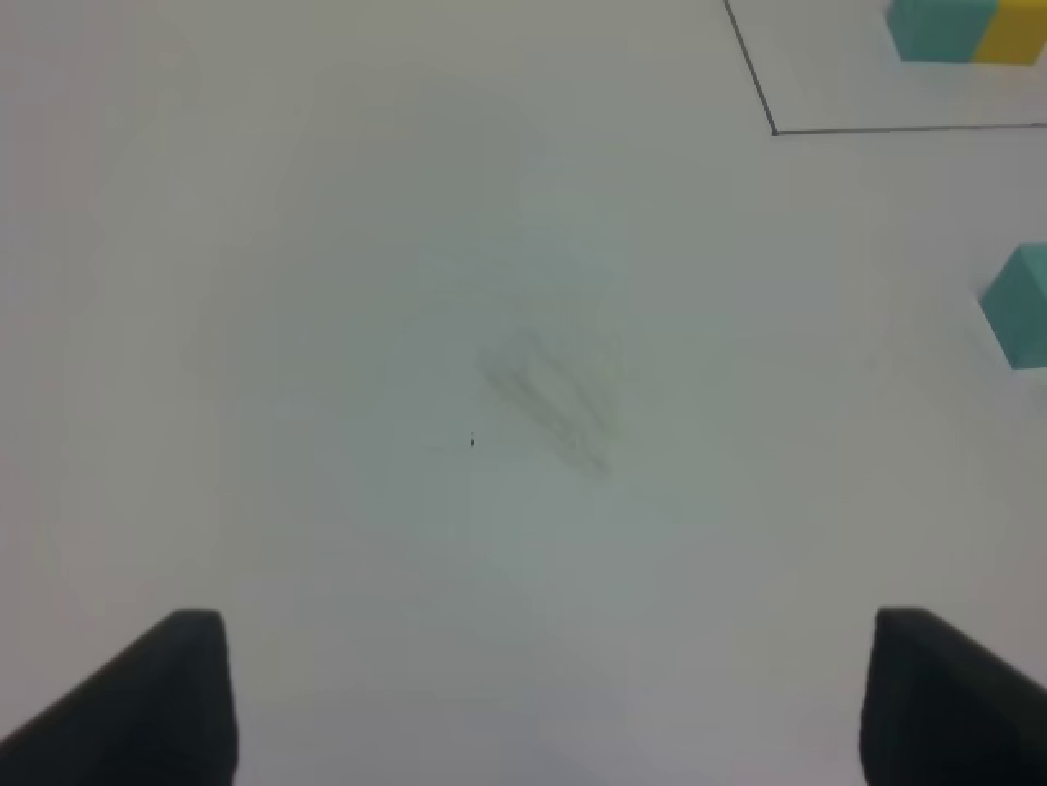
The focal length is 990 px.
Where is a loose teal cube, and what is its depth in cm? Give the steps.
Position in the image: (1021, 305)
Edges: (1012, 252), (1012, 367)
Size in the image = 367 - 252 = 115 px
Actual size ≈ 5.0 cm
Depth = focal length × actual size / size in the image = 990 × 5.0 / 115 = 43.0 cm
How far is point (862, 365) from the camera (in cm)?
43.7
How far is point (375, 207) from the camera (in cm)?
47.6
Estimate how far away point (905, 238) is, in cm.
48.3
